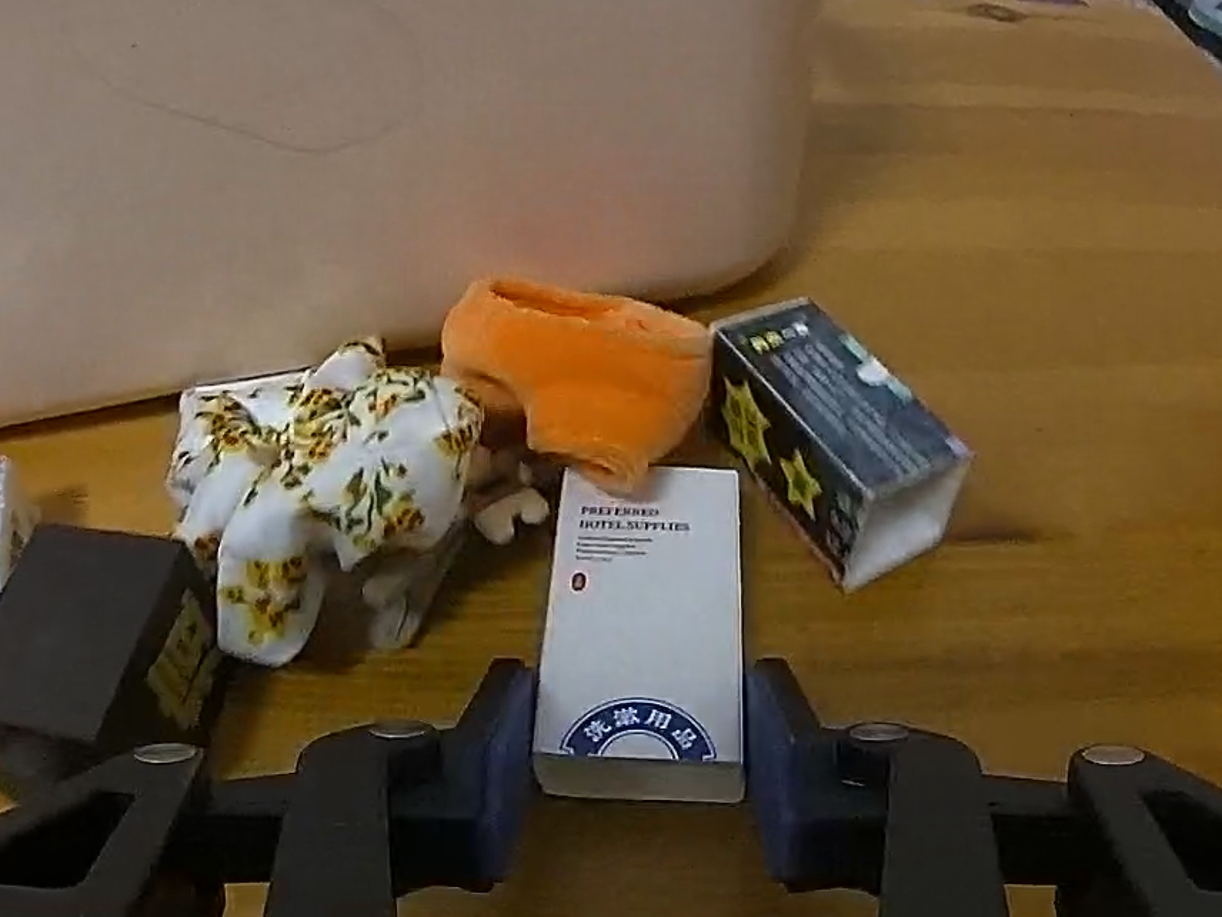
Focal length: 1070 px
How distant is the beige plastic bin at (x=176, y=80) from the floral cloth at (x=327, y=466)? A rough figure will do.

Best guess: 7cm.

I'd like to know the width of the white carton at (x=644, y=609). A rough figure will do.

I'd estimate 3cm.

